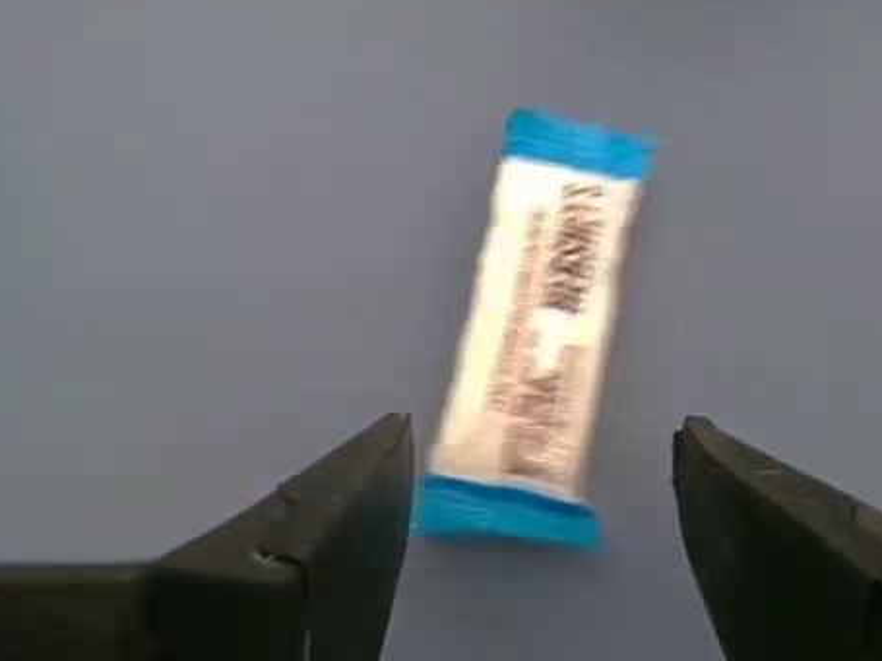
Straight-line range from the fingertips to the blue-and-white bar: 2.6 centimetres.
